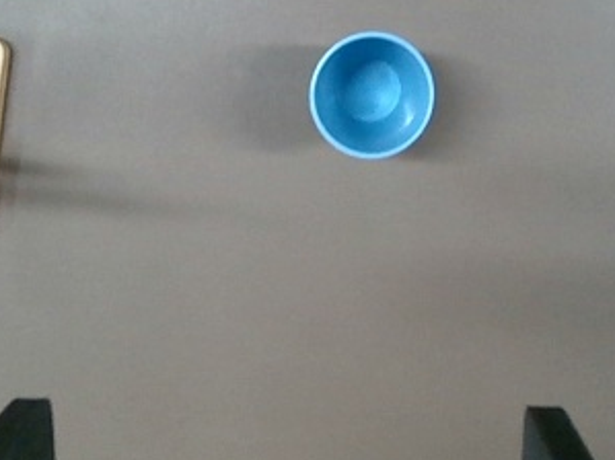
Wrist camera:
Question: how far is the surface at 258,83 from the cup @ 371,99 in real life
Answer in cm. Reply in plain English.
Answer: The segment joining the cup @ 371,99 and the surface at 258,83 has a length of 8.8 cm.

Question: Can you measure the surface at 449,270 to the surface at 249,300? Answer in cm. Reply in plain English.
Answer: The vector from the surface at 449,270 to the surface at 249,300 has a length of 15.8 cm.

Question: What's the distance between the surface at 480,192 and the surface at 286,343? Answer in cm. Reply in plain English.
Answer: The direct distance between the surface at 480,192 and the surface at 286,343 works out to 19.3 cm.

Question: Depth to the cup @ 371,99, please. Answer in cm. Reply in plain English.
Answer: The camera is separated from the cup @ 371,99 by 58.0 cm.

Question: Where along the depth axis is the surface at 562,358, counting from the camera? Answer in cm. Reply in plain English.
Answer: From where the picture was taken, the surface at 562,358 is about 63.2 cm away.

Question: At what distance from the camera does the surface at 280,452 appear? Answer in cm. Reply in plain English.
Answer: The surface at 280,452 is at a depth of 66.0 cm.

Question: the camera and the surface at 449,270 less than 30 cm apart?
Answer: No.

